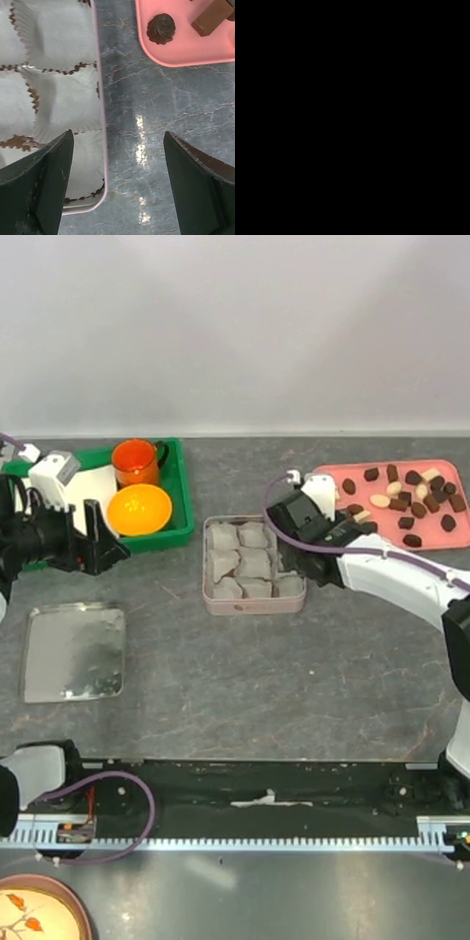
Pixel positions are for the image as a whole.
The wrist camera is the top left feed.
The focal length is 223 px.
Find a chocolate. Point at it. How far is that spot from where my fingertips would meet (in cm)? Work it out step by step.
Where the fingertips would meet: at (118, 137), depth ≈ 14.9 cm
Chocolate: at (161, 29), depth ≈ 21.0 cm
Forward = object depth − fingertip depth = 21.0 − 14.9 = 6.1 cm
Right of the fingertips ≈ 4.0 cm
Down from the fingertips ≈ -9.4 cm
Straight-line distance = √(forward² + right² + down²) = √(6.1² + 4.0² + (-9.4)²) = 11.9 cm
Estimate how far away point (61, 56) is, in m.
0.221
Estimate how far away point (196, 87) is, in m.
0.236
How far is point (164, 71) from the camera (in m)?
0.232
